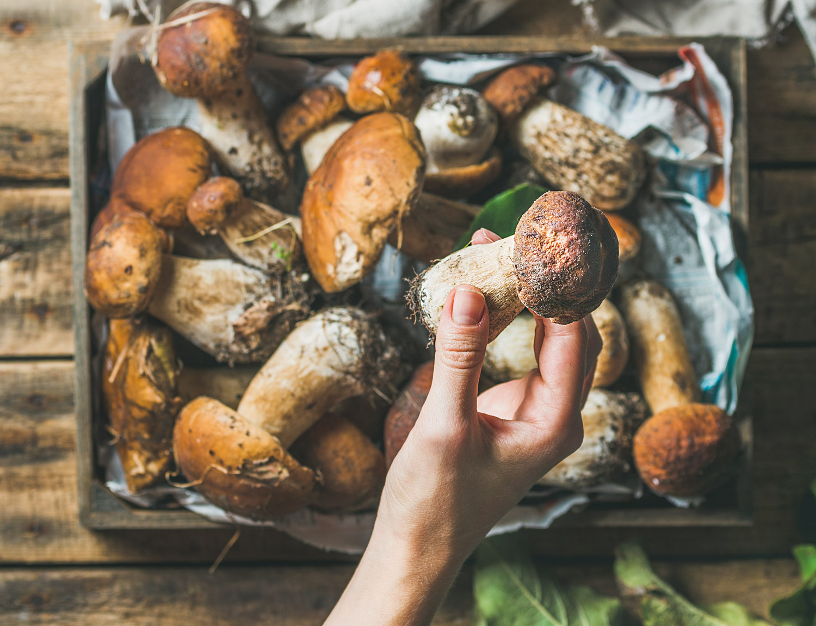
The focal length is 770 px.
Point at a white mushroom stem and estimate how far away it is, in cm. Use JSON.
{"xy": [317, 372], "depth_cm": 55.2}
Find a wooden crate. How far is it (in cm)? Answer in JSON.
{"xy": [80, 222], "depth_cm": 60.3}
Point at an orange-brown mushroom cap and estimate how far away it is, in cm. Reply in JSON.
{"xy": [238, 463], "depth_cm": 53.4}
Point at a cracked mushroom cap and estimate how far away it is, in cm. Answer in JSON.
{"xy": [360, 197], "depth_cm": 49.9}
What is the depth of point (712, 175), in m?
0.629
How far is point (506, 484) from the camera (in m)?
0.439
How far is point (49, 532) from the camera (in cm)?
69.0
